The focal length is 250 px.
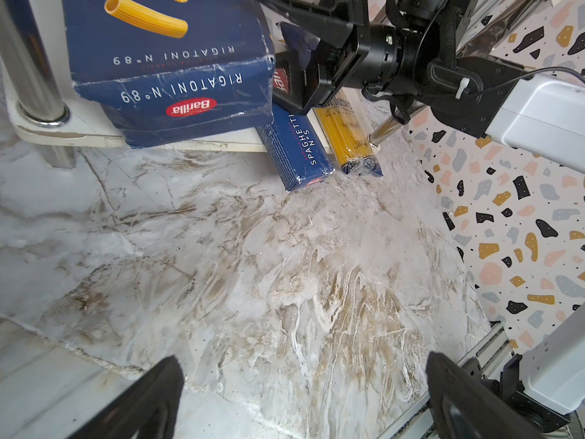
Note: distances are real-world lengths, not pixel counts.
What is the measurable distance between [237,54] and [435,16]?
189 mm

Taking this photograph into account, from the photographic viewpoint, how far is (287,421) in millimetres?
274

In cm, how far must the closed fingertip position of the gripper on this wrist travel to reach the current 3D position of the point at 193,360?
20.7

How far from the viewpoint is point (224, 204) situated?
33.8 cm

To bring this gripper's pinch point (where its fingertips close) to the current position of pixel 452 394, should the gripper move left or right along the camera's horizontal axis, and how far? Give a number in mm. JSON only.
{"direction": "right", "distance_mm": 46}

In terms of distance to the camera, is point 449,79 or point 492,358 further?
point 492,358

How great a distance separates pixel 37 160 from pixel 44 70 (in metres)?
0.111

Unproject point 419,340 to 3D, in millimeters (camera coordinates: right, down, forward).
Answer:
(237, 210, 437)

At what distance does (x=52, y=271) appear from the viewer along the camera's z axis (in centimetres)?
22.7

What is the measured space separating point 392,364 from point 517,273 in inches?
19.48

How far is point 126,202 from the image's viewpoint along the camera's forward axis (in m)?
0.278

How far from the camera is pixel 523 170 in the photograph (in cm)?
59.6

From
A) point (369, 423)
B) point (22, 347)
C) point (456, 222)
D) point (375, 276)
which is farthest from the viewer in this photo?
point (456, 222)

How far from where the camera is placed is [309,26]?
7.60 inches

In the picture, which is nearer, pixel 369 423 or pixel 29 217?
pixel 29 217

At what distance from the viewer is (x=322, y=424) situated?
292 mm

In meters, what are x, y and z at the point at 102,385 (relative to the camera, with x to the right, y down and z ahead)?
(-0.160, 0.132, 0.213)

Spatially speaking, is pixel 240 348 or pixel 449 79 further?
pixel 240 348

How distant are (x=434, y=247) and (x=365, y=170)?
326 millimetres

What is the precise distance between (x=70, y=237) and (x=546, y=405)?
0.602m

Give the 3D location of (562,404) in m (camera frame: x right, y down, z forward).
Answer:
(0.356, 0.227, 0.295)

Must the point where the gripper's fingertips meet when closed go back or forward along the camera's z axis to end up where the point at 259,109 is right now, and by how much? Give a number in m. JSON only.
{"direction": "forward", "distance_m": 0.146}

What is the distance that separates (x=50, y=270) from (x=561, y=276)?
2.998 ft

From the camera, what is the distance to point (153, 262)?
0.882 ft

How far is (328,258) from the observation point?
39.6 centimetres

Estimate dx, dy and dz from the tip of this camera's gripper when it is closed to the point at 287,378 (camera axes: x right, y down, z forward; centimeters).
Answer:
(-1.1, 12.6, 19.9)

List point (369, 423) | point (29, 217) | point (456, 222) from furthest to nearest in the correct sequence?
point (456, 222), point (369, 423), point (29, 217)
